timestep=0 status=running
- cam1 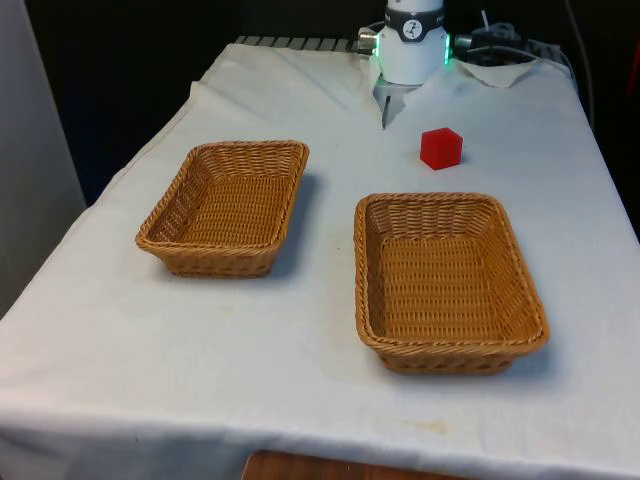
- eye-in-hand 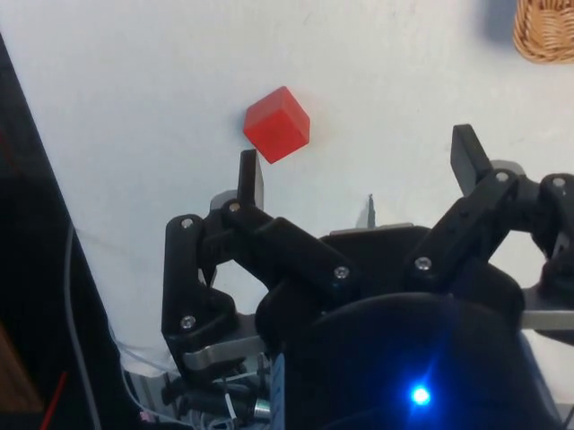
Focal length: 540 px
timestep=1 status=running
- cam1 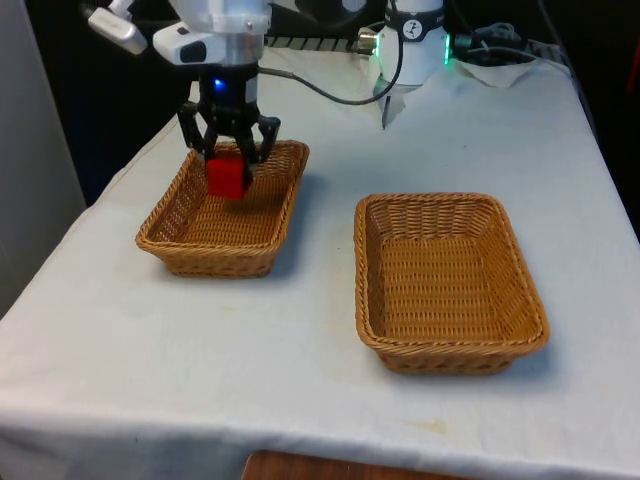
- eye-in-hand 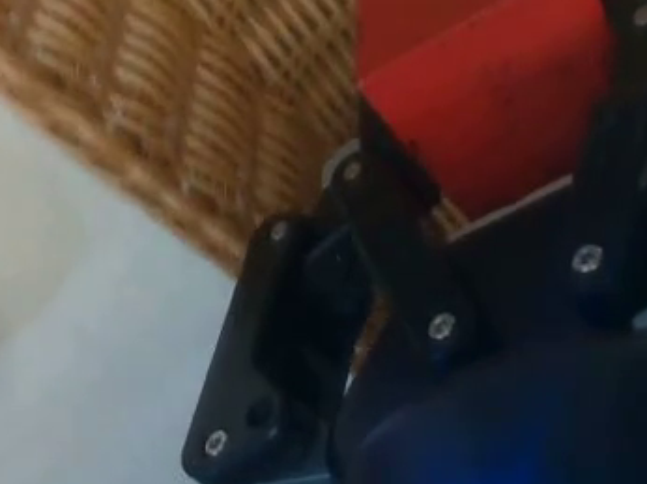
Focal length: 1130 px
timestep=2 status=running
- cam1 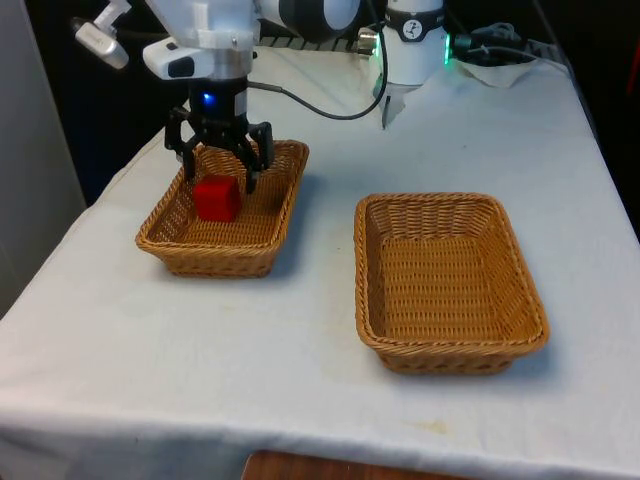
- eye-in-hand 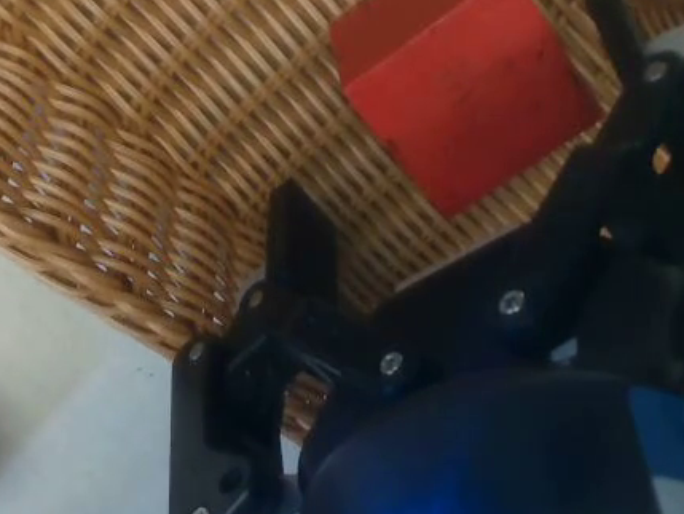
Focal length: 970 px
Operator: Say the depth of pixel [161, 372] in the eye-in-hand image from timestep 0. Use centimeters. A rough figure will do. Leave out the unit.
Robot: 89
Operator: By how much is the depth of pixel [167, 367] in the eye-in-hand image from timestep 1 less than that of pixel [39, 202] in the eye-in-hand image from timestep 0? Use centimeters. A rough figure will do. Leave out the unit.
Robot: 124
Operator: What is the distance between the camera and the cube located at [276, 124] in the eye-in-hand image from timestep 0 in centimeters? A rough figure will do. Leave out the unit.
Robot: 54
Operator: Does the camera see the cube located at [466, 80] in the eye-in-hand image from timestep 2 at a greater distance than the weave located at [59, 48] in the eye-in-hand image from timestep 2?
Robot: No.
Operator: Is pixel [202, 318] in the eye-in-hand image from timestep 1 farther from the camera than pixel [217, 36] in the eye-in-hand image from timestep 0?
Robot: No.
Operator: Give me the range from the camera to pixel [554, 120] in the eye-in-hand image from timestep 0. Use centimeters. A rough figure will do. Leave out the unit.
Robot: 58
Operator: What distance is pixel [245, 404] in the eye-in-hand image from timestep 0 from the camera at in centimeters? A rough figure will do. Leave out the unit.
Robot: 87
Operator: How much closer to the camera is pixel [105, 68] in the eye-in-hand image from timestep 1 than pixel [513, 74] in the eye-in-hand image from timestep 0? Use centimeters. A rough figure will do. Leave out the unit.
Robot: 27
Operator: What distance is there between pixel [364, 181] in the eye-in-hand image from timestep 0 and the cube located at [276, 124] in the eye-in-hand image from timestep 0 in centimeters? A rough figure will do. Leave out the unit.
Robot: 15
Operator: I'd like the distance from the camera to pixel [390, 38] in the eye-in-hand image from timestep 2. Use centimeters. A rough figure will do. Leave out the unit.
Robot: 25
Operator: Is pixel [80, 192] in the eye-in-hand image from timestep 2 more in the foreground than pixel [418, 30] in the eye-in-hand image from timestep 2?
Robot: No.
